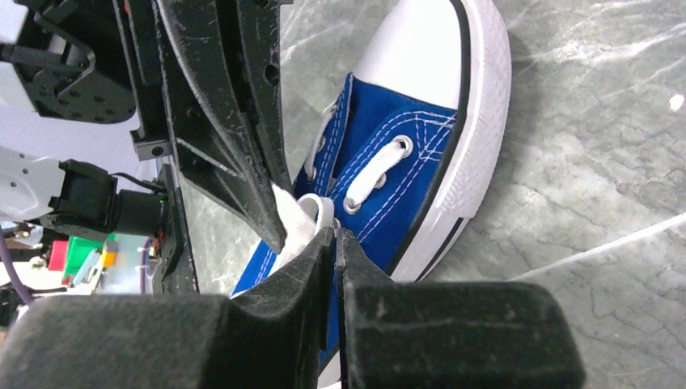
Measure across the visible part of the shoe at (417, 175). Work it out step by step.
True span: about 8.2 cm
Opposite edges: (323, 125), (477, 207)
Span in the image = sqrt((477 - 323)^2 + (207 - 125)^2) = 174 px
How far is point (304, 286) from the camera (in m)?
0.085
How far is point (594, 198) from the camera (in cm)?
12.4
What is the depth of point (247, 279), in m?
0.184
